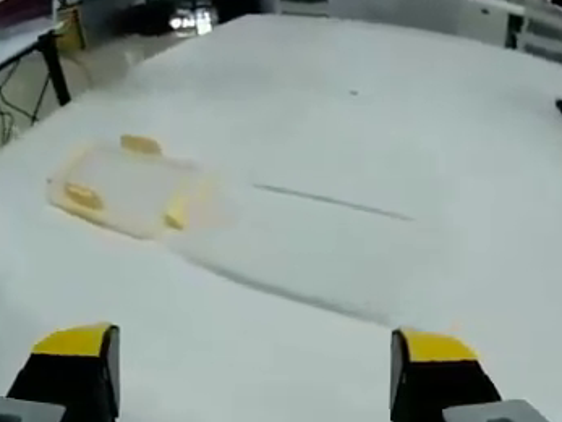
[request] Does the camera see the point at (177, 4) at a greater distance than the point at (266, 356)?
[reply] yes
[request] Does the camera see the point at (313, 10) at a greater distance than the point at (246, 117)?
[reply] yes
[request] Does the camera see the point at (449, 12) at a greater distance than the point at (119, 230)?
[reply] yes
